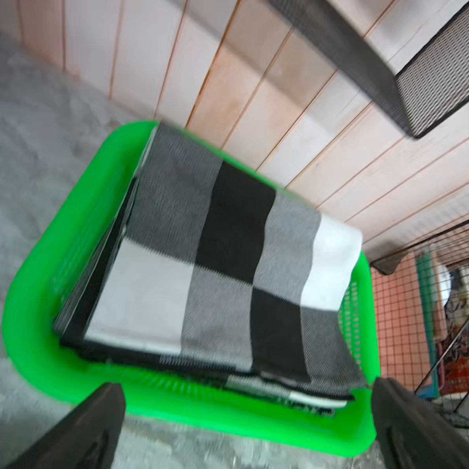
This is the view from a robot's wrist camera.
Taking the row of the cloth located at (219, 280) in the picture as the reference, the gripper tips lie below it.
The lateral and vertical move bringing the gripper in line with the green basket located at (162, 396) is 7 cm to the left and 10 cm down.
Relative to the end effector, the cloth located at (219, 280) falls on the left.
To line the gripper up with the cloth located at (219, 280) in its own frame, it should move 3 cm to the left and 9 cm down.
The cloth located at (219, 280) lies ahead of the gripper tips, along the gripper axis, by 18 cm.
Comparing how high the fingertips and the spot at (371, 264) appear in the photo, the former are lower.
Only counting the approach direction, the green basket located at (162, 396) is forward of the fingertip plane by 6 cm.
